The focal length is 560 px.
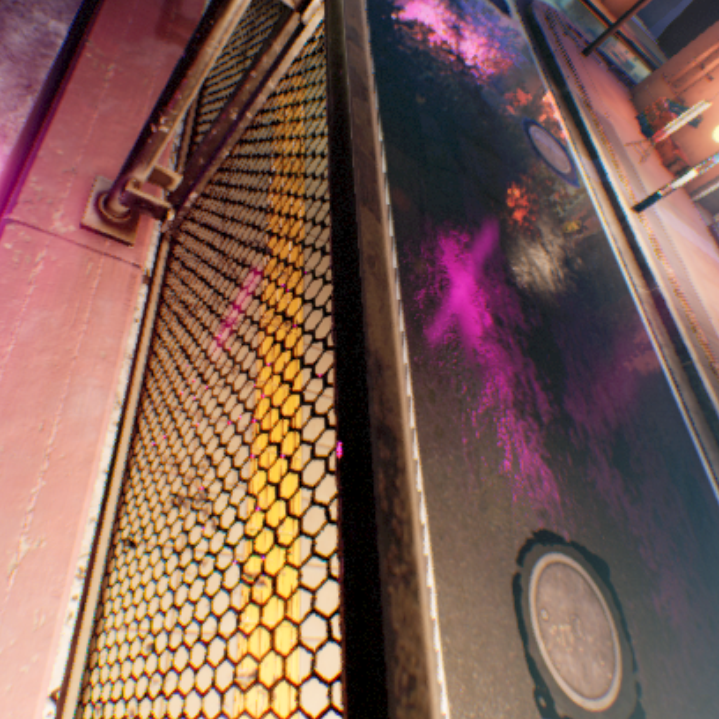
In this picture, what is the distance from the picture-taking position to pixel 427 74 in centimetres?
801

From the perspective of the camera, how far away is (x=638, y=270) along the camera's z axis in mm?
9636

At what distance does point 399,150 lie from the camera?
6.40 meters

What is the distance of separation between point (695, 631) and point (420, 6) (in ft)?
31.4

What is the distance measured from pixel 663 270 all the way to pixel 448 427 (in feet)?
23.6

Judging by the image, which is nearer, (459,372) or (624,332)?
(459,372)

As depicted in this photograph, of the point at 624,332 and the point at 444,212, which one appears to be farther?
the point at 624,332

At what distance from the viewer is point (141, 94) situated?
2.45 m

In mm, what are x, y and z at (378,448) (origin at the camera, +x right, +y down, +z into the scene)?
(20, 101, 685)

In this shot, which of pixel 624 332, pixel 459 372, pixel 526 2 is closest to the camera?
pixel 459 372

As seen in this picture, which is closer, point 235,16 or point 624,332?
point 235,16

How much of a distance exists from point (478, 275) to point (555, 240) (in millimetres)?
2531

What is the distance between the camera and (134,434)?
5.57 feet

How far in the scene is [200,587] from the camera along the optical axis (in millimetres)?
2760

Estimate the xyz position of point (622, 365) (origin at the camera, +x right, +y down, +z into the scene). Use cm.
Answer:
(339, 3, 752)

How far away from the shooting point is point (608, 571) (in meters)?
5.28

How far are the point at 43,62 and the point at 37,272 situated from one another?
217 centimetres

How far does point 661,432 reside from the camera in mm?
7306

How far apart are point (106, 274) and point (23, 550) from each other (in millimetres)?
934

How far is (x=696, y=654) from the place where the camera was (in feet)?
18.3

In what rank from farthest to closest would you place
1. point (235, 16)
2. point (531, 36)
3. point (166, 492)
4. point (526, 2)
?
point (526, 2) → point (531, 36) → point (166, 492) → point (235, 16)

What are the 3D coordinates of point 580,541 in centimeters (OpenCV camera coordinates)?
(191, 155, 522)

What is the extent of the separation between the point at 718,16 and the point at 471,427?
115 feet
